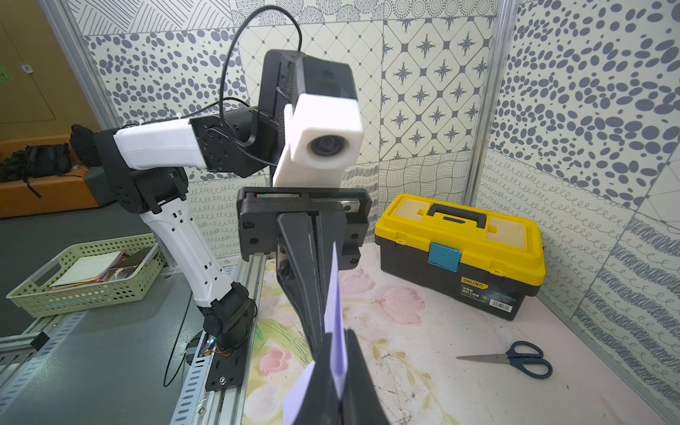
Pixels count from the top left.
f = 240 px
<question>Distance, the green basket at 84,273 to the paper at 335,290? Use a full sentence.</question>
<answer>Between the green basket at 84,273 and the paper at 335,290, the distance is 0.964 metres.</answer>
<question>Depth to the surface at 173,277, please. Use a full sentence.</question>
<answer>The surface at 173,277 appears at a camera distance of 0.736 metres.</answer>
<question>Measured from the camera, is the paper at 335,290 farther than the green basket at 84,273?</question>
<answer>No.</answer>
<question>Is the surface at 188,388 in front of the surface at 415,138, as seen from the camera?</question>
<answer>Yes.</answer>
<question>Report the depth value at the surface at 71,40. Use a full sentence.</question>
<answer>The camera sees the surface at 71,40 at a depth of 0.506 metres.</answer>
